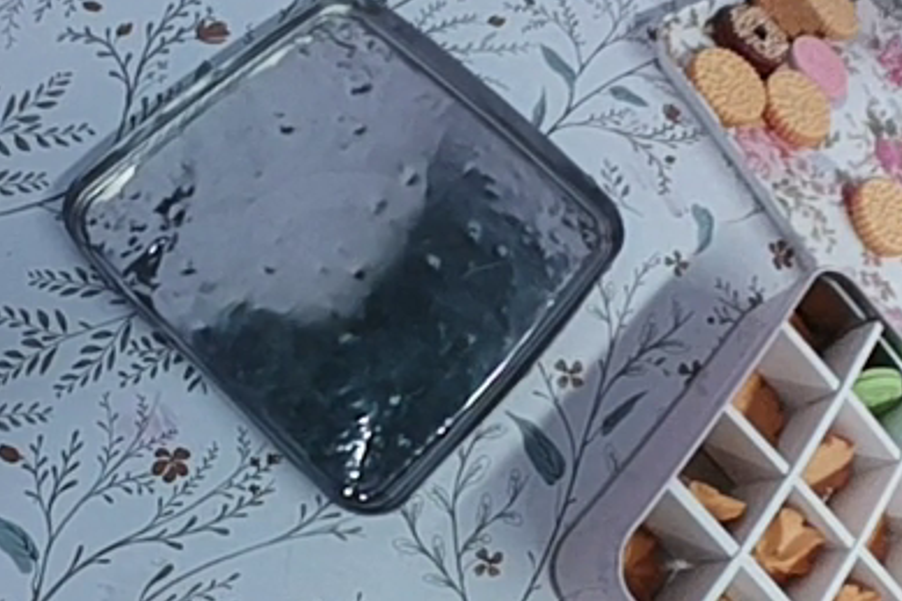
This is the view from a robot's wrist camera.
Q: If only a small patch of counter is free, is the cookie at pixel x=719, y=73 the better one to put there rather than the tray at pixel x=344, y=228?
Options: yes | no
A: yes
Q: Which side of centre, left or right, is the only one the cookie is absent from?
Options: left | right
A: left
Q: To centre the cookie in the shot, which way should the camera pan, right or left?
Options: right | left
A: right
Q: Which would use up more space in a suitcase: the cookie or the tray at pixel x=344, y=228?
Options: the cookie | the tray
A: the tray
